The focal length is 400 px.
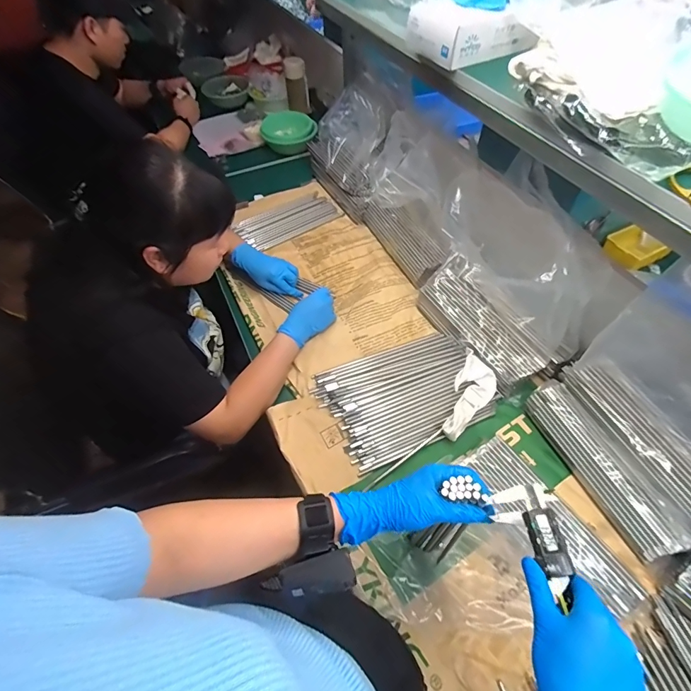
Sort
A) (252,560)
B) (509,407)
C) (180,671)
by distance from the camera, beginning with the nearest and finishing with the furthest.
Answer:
(180,671)
(252,560)
(509,407)

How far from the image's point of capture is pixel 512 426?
0.745 metres

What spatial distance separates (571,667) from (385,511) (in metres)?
0.187

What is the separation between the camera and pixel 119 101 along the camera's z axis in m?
1.453

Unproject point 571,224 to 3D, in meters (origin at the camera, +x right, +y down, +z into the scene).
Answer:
(0.362, -0.194, 0.628)

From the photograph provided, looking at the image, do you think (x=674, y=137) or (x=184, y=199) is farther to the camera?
(x=184, y=199)

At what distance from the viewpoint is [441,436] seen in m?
0.734

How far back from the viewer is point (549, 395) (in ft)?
2.353

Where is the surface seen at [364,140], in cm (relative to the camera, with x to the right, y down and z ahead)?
(5.1, -54.5, 104.2)

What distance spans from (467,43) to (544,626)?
29.86 inches

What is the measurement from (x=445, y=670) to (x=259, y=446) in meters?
0.615

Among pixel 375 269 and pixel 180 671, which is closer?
pixel 180 671

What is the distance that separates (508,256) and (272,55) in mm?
1490

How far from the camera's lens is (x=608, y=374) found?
2.179 ft

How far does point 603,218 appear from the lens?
89.0 cm

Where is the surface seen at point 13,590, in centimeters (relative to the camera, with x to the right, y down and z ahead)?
(-15.1, 11.1, 18.7)

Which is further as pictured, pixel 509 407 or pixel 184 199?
pixel 509 407

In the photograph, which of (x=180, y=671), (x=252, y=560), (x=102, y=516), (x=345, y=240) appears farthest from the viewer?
(x=345, y=240)

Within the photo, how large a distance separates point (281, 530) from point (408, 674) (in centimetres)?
24.1

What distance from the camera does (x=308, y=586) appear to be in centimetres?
38.9

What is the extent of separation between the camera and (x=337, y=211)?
1140 millimetres

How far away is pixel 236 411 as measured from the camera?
740mm

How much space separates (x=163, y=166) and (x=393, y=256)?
1.867 ft
